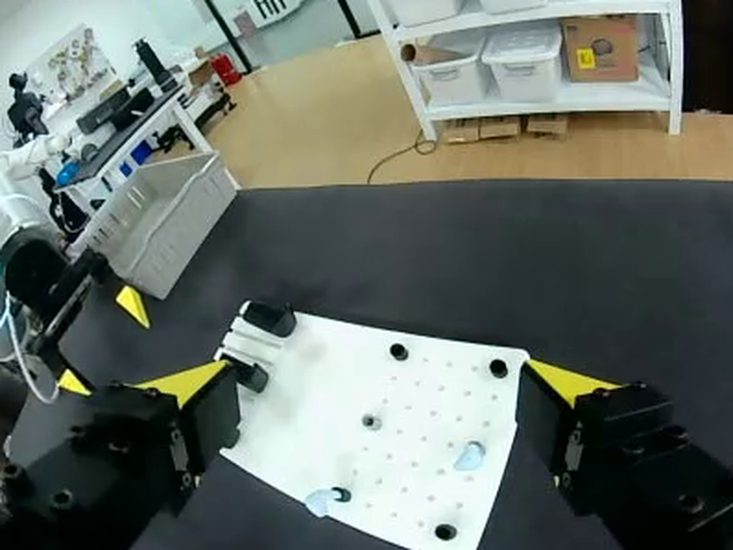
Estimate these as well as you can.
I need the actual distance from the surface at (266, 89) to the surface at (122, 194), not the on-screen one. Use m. Roughly 3.06 m
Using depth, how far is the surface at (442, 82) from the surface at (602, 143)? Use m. Roughly 0.73 m
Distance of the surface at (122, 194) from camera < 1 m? Yes
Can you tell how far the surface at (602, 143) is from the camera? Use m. Roughly 1.31 m
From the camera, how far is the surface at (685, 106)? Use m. Roughly 1.18 m
